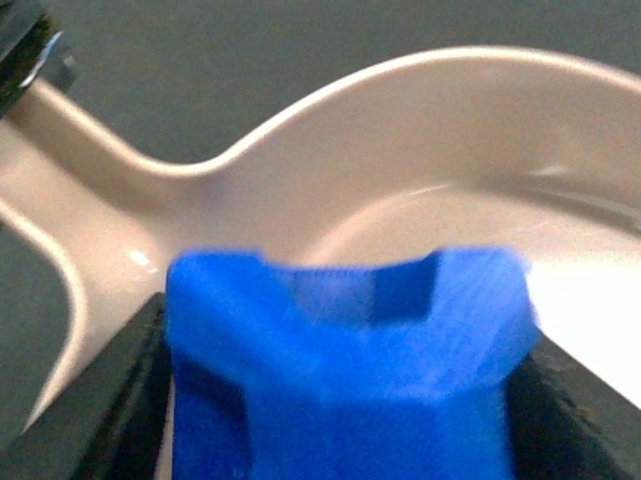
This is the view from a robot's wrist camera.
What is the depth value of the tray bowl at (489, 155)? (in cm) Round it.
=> 17cm
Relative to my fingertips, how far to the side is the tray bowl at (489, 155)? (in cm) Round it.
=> Right by 5cm
